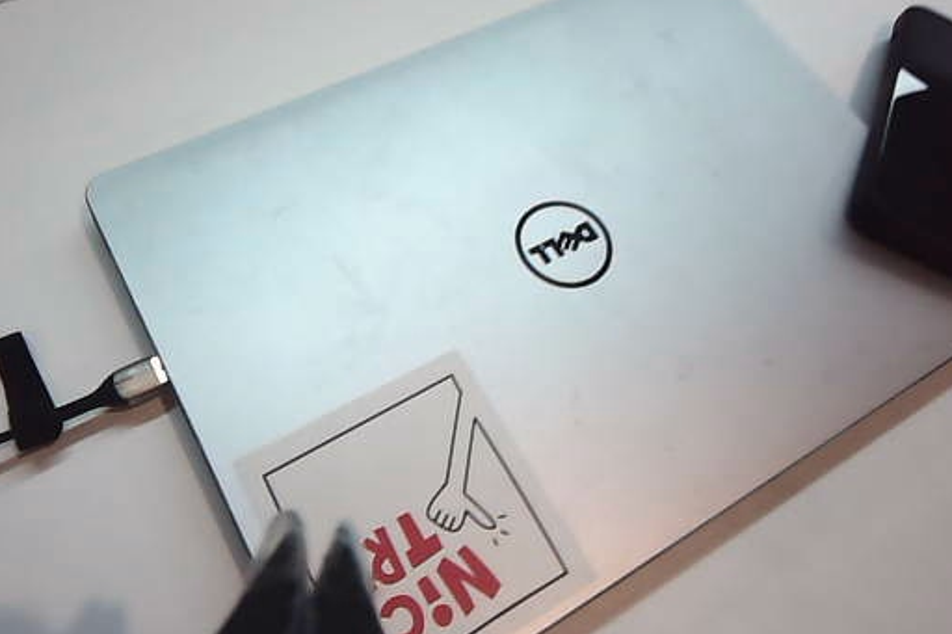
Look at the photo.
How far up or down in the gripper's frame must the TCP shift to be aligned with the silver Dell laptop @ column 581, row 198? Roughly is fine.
Move 8 centimetres down.
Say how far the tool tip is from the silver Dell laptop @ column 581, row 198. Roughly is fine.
It's 28 centimetres.
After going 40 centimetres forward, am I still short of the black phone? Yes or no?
no
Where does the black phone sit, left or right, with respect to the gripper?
I'm going with right.
